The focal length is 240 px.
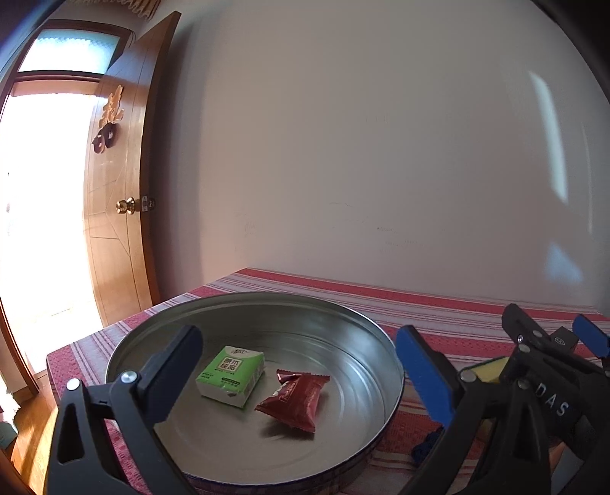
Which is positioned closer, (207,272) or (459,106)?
(459,106)

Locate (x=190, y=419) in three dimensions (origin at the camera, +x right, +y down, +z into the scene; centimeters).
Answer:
(-10.1, 15.1, 16.6)

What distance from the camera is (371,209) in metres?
0.497

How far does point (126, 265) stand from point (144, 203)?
0.300 metres

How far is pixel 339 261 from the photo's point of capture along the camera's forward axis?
22.00 inches

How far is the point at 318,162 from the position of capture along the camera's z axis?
0.523 m

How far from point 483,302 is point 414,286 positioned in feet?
0.595

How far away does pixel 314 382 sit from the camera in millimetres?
195

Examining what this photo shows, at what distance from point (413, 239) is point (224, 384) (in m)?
0.459

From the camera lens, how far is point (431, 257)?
46.0cm

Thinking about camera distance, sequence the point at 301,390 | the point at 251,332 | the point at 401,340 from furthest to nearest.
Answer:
the point at 251,332, the point at 301,390, the point at 401,340

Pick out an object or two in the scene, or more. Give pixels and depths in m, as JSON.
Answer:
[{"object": "green tissue pack", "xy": [231, 375], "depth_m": 0.197}, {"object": "open wooden door", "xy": [118, 190], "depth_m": 0.709}, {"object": "round metal tin", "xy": [355, 335], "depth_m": 0.252}, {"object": "red snack packet", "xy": [294, 402], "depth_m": 0.174}]

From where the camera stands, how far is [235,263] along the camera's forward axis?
702 mm

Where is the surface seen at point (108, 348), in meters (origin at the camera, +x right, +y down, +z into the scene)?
(-0.282, 0.131, 0.243)

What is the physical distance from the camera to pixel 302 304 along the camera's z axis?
29.3cm

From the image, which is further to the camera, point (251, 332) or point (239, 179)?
point (239, 179)

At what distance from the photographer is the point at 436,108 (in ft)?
1.212

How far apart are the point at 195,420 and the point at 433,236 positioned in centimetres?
52.5
